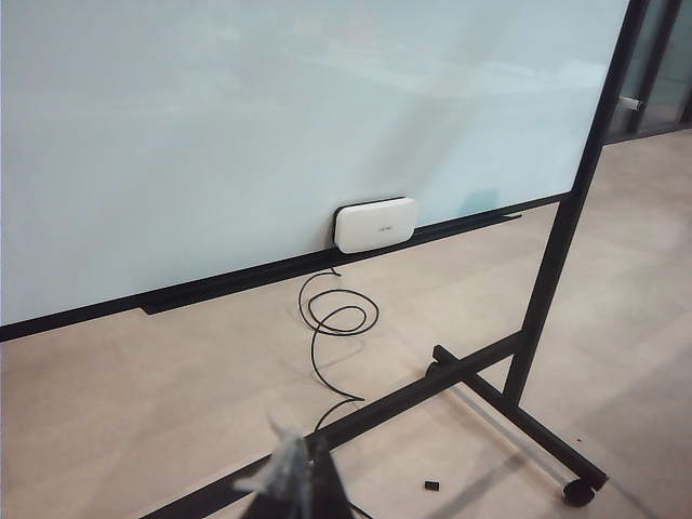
Could you estimate how far pixel (268, 354) is from the camera? -> Around 148.3 cm.
If you measured straight from pixel (244, 249) to pixel (375, 35) with a ruler, what would you get? -> Around 28.4 cm.
Please report the distance between the lens and pixel (595, 93). -> Around 84.7 cm.
how far away is pixel (375, 35) from the camera in this shot -> Around 55.0 cm.
How far off is pixel (511, 448) from whoever took this picture? -> Around 123.9 cm.
Is pixel (244, 249) more remote from the camera than pixel (546, 52)? Write 1 for yes and 0 for no. -> 0
What is the distance between the camera and pixel (353, 47)? -> Around 54.0 cm.
Please estimate how far pixel (511, 448) lies from pixel (546, 52). -> Around 93.8 cm.
